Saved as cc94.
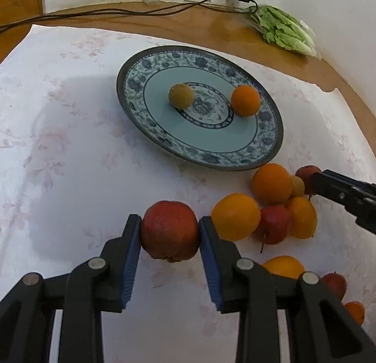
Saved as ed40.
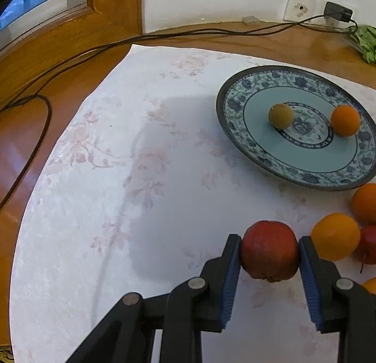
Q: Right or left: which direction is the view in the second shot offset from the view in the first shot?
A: left
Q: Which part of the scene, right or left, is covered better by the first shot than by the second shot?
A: right
